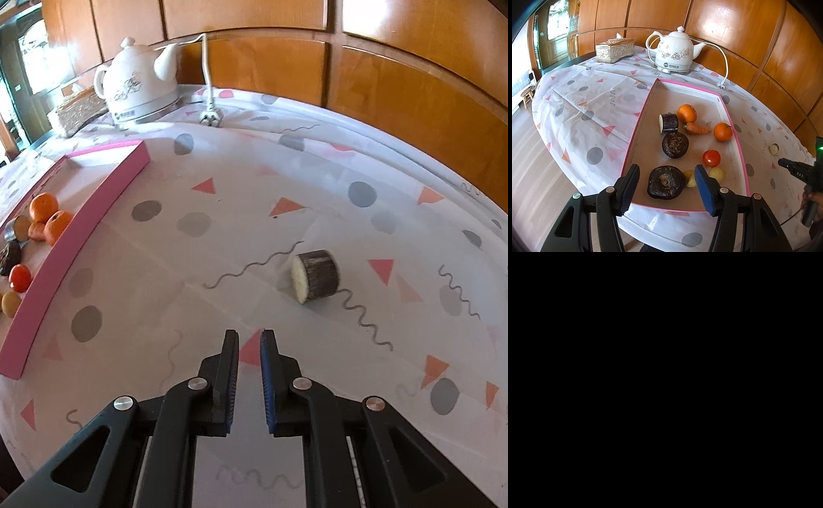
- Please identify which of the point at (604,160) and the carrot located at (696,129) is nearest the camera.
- The point at (604,160)
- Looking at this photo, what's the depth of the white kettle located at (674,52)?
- 34.7 centimetres
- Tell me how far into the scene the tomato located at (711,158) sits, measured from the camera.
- 17.8 centimetres
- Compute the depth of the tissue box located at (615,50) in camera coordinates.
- 38.9 centimetres
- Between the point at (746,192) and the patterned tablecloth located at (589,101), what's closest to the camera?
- The point at (746,192)
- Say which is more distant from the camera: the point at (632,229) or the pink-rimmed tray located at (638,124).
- The pink-rimmed tray located at (638,124)
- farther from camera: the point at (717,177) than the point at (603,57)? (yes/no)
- No
